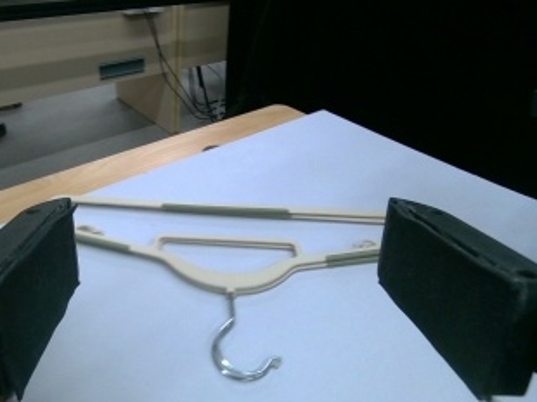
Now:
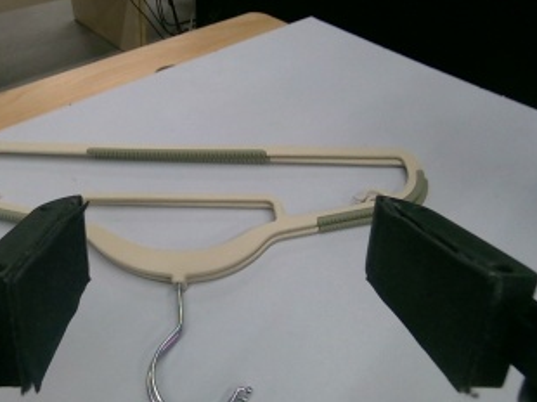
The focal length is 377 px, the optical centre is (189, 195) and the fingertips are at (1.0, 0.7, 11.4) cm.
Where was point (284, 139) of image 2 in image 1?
[303, 203]
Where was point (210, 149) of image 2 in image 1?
[248, 207]
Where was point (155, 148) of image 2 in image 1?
[209, 205]
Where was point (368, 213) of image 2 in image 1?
[364, 254]
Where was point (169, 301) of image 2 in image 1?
[224, 305]
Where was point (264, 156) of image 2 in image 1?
[287, 213]
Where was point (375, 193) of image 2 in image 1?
[369, 242]
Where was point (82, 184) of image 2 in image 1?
[159, 228]
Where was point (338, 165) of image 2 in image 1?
[343, 222]
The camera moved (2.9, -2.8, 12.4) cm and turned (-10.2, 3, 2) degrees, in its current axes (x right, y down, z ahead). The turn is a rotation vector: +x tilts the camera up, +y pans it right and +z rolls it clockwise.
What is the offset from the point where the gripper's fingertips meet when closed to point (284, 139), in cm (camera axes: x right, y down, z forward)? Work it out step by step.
Match in image 1: (303, 203)
Lens distortion: small
Corrected for the turn = (303, 203) rotated by (10.2, -3, -2) degrees = (282, 132)
Shift in y = 132 - 139 = -7 px, too small to triangulate
Depth ≈ 34.7 cm
Right of the camera = (x - centre x) · depth / focal length = (284 - 189) · 34.7 / 377 = 8.7 cm
Down from the camera = (y - centre y) · depth / focal length = (139 - 195) · 34.7 / 377 = -5.2 cm
From the fingertips = (right, down, depth) - fingertips = (8.7, -5.2, 34.7) - (1.0, 0.7, 11.4) = (7.7, -5.9, 23.3) cm
Between the fingers? no
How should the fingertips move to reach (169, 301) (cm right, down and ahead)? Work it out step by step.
Match in image 1: (224, 305)
Lens distortion: small
Corrected for the turn = (224, 305) rotated by (10.2, -3, -2) degrees = (206, 234)
Shift in y = 234 - 301 = -67 px
Pixels from centre = 234 - 195 = 39 px
Depth = (focal length · move down - pixels from centre · move ahead) / shift = (377 · (-2.8) - 39 · 12.4) / (-67) = (-1055.6 - 483.6) / (-67) = -1539.2 / (-67) = 23.0 cm
Right of the camera = (x - centre x) · depth / focal length = (169 - 189) · 23.0 / 377 = -1.2 cm
Down from the camera = (y - centre y) · depth / focal length = (301 - 195) · 23.0 / 377 = 6.5 cm
From the fingertips = (right, down, depth) - fingertips = (-1.2, 6.5, 23.0) - (1.0, 0.7, 11.4) = (-2.2, 5.8, 11.6) cm
Between the fingers? no
